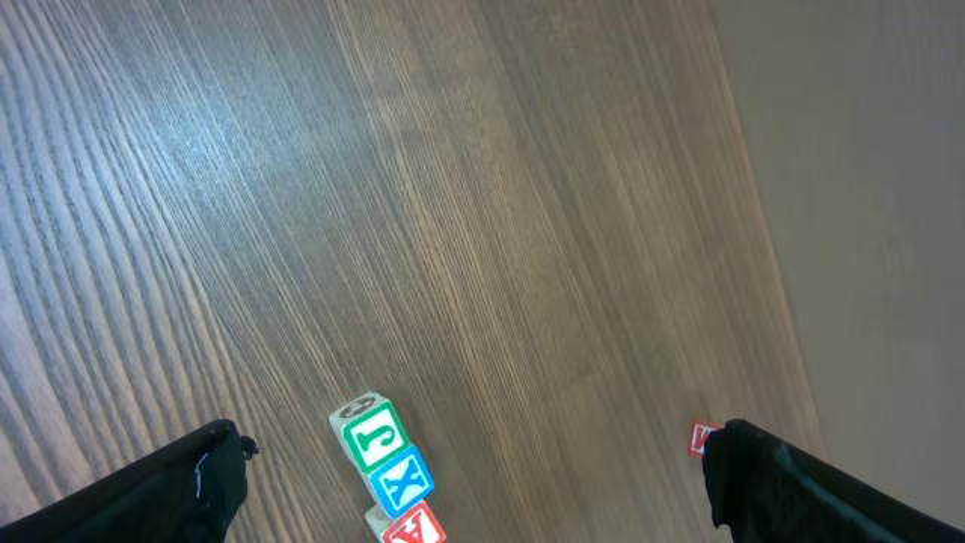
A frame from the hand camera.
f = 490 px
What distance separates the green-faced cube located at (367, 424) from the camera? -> 25.7 cm
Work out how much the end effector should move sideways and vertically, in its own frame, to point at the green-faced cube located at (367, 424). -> left by 6.0 cm, down by 11.2 cm
